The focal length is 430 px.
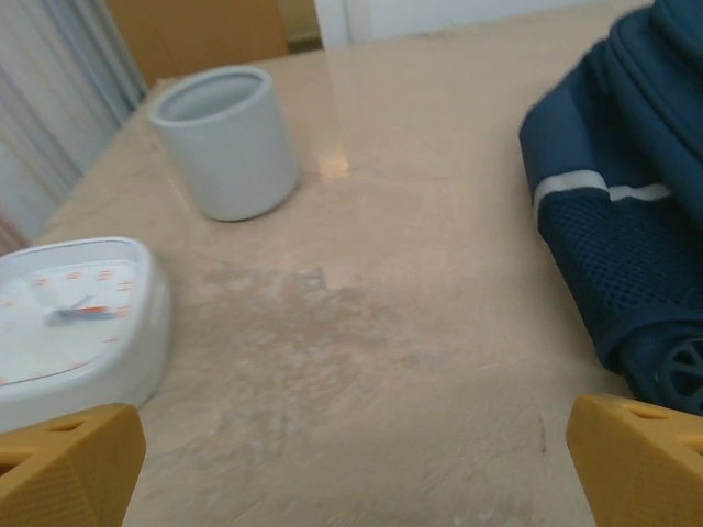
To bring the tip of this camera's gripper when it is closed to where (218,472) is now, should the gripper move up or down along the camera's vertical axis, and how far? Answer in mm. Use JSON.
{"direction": "down", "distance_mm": 50}

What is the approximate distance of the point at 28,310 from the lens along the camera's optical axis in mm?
207

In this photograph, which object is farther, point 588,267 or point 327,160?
point 327,160

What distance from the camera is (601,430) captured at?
0.269ft

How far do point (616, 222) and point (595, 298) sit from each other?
4.1 cm

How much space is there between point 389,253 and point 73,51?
0.470m

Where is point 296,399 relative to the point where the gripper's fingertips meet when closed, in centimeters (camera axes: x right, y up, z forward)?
(-2.5, -2.5, 9.6)

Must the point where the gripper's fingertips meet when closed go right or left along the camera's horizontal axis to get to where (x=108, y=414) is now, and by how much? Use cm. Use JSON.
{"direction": "left", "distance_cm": 4.9}

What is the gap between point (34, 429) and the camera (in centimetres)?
7.8

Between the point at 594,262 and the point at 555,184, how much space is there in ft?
0.149

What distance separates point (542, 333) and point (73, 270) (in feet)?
0.764

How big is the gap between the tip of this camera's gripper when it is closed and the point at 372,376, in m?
0.099

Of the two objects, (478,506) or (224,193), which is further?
(224,193)

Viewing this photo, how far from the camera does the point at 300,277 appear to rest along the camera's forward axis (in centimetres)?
24.2

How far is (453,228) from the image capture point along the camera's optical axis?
245 millimetres

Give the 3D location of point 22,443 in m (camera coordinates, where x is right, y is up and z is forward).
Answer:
(-0.056, -0.031, 0.074)

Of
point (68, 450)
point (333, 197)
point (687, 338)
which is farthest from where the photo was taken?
point (333, 197)

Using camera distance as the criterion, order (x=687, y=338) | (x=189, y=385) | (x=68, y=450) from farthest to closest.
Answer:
(x=189, y=385)
(x=687, y=338)
(x=68, y=450)

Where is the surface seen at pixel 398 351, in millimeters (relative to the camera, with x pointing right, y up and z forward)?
(23, -40, 197)

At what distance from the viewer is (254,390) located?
0.196 metres

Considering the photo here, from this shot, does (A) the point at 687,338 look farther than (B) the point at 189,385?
No

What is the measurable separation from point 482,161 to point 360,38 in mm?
351

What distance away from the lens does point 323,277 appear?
238 millimetres

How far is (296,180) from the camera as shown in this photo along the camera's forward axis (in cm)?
29.5

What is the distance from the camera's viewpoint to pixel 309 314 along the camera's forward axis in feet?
0.728

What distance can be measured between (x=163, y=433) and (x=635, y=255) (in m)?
0.210

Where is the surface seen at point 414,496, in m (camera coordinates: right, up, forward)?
(0.024, -0.084, 0.154)
